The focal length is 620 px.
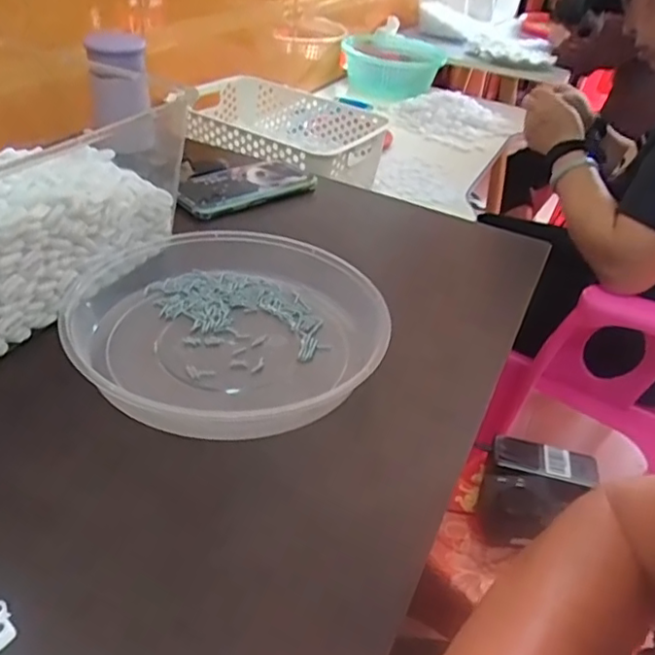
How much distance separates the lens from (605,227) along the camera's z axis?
0.86 metres

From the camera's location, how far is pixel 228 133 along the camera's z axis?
89.4cm

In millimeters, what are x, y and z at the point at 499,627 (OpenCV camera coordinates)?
(79, 137, 285)

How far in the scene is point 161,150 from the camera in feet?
2.51

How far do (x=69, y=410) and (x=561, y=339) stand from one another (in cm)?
74.3

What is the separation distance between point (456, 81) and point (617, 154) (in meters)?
1.31

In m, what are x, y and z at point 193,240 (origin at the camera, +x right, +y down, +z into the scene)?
(-0.121, -0.079, 0.566)

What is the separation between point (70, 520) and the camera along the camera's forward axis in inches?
14.04

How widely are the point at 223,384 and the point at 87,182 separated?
7.55 inches

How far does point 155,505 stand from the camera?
0.37 meters

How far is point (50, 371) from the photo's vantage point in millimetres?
444

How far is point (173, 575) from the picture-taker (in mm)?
333

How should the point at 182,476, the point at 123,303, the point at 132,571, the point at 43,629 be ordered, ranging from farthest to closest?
the point at 123,303
the point at 182,476
the point at 132,571
the point at 43,629

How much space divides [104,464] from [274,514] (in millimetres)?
113

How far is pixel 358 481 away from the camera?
0.39m

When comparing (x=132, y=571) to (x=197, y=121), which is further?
(x=197, y=121)

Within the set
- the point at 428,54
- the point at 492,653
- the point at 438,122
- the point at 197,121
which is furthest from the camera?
the point at 428,54

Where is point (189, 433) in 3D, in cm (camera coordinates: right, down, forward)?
(-9.0, 6.9, 40.4)

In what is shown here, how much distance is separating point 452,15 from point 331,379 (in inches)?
77.76

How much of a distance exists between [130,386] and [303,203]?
363 mm

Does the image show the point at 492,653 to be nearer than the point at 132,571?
Yes

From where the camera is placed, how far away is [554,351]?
0.97 m

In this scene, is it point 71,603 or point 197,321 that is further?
point 197,321
